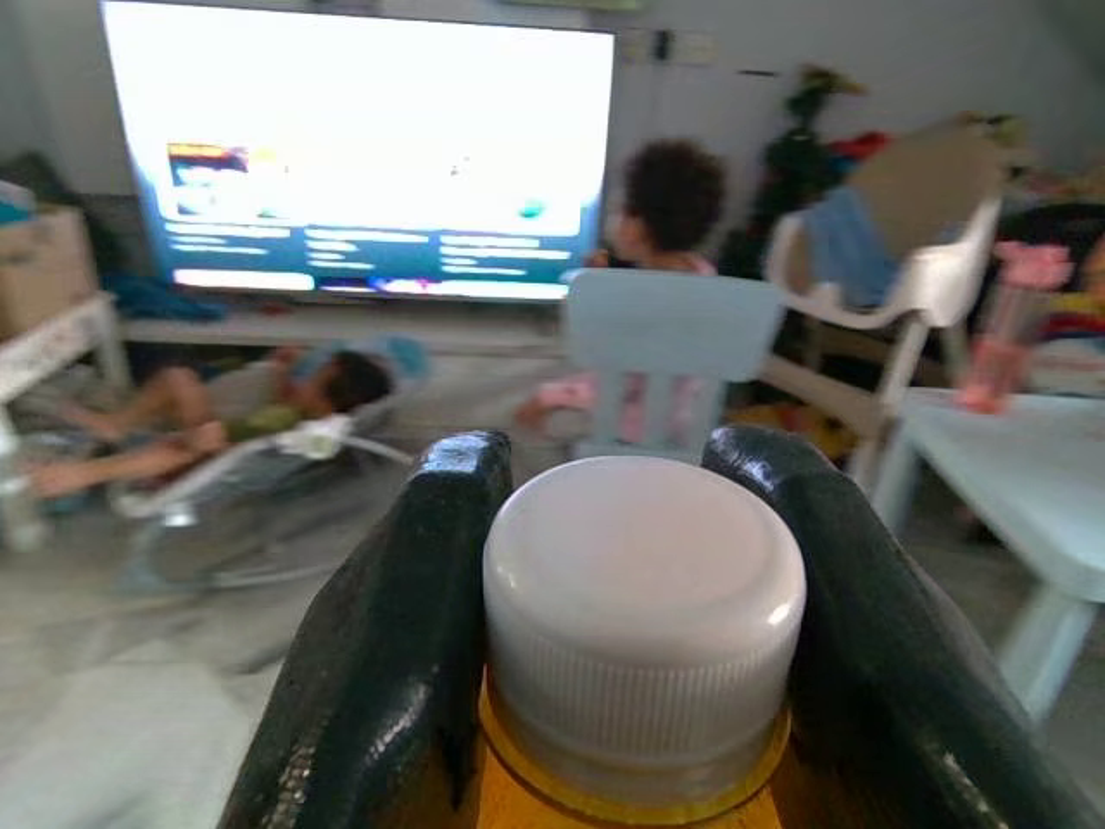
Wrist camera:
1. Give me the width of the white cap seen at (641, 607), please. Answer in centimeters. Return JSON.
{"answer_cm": 2.8}
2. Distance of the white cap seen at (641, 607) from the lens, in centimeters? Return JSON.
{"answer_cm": 5.9}
